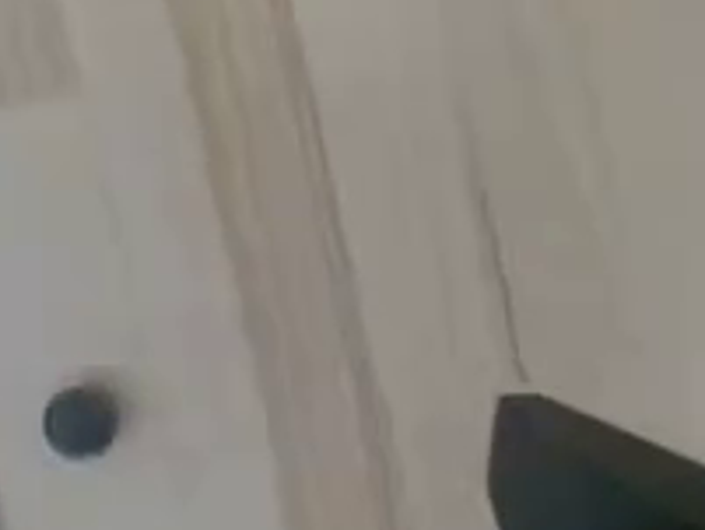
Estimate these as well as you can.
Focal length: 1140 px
- Along the viewing direction, how far away is the spot at (233, 444) in inches? Round it.
- The spot at (233, 444) sits about 8 inches away.
- What distance separates the spot at (275, 82) from the camera in inches? Round it.
- Close to 8 inches.
- What's the distance to the spot at (187, 486) from the camera position in inches? Round it.
- Roughly 8 inches from the viewpoint.
